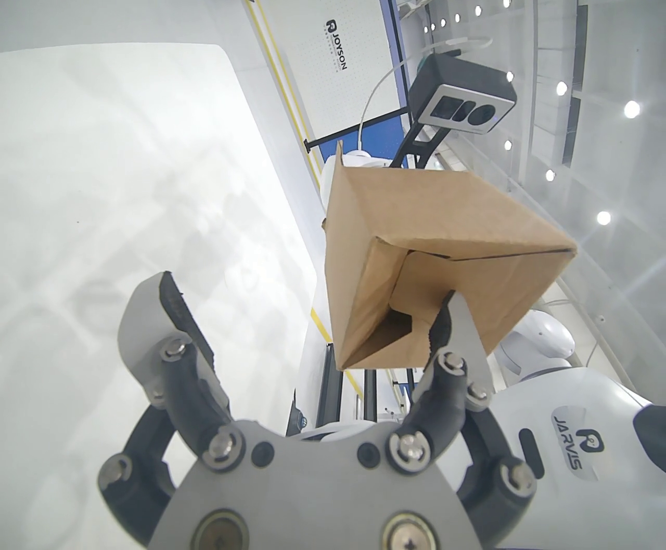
Tell me which of the surface at x=275, y=86 and the surface at x=545, y=316 sits nearer to the lens. Reply in plain English. The surface at x=545, y=316 is nearer the lens.
What is the depth separation between the surface at x=150, y=468 and the surface at x=378, y=148, the farther of the two? Reply in plain English. Looks like 2.58 meters.
Is the white wall panel at pixel x=358, y=95 less than 1 meter out from the lens? True or false? False.
Let me know the depth of the surface at x=455, y=377. Reply in plain English. Somewhere near 0.08 meters.
Is the surface at x=299, y=85 at a shallower depth than the surface at x=543, y=260? True or false? False.
The white wall panel at pixel x=358, y=95 to the surface at x=543, y=260, how far? Reply in plain English. About 2.91 meters.
how far is the surface at x=378, y=148 from the surface at x=275, y=86 in real life
Reply in plain English. Roughly 1.19 meters in a straight line.
